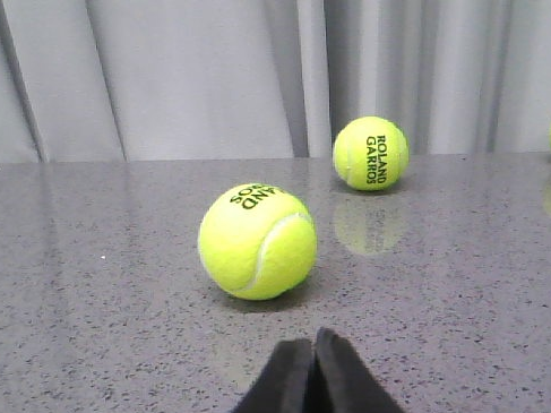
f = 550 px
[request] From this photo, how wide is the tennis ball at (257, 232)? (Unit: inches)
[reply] About 2.6 inches
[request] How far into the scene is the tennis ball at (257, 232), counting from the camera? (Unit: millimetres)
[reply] About 295 millimetres
